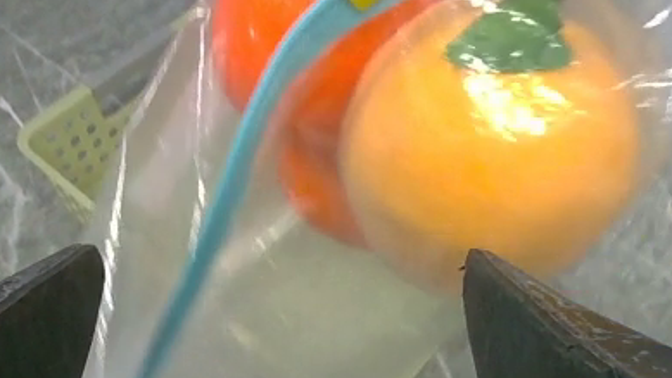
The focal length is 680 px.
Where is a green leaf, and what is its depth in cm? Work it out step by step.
Location: (519, 37)
Endpoints: (449, 43), (560, 22)
Span in the image = sqrt((560 - 449)**2 + (43 - 22)**2) = 113 px
Real span ~ 2.9 cm
Depth = focal length * real span / span in the image = 680 * 2.9 / 113 = 17.5 cm
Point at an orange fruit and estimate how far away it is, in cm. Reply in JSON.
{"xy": [513, 166], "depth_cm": 15.6}
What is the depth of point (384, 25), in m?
0.170
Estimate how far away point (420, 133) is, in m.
0.163
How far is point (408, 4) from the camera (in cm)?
16.9
